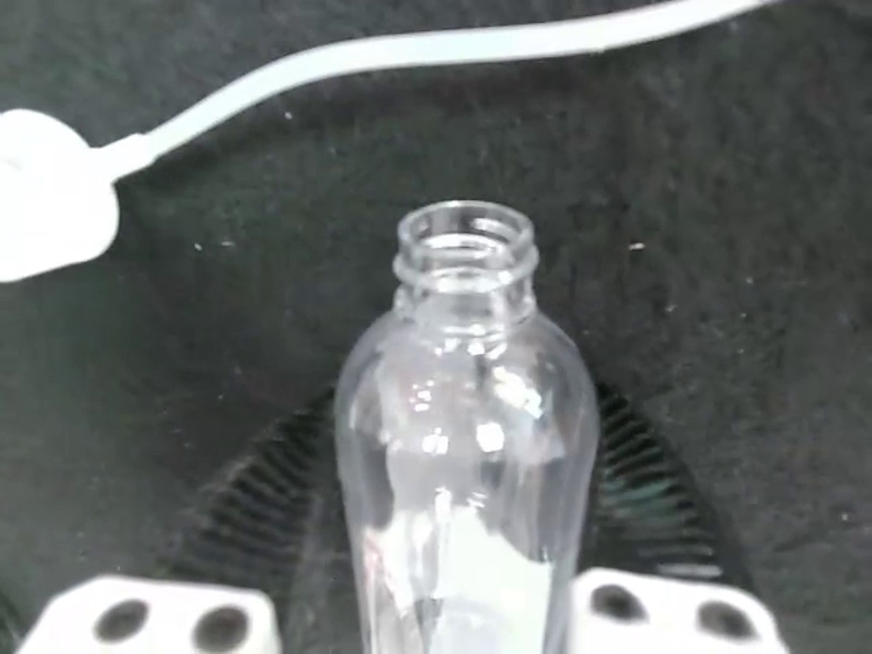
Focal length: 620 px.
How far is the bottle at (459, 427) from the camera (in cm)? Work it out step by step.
True size ≈ 4.7 cm
Endpoints: (337, 427), (598, 427)
Size in pixels = 598 − 337 = 261 px
Depth = focal length × true size ÷ size in pixels = 620 × 4.7 ÷ 261 = 11.2 cm
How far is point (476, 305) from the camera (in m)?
0.11
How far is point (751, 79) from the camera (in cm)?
9.5
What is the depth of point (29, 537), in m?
0.16
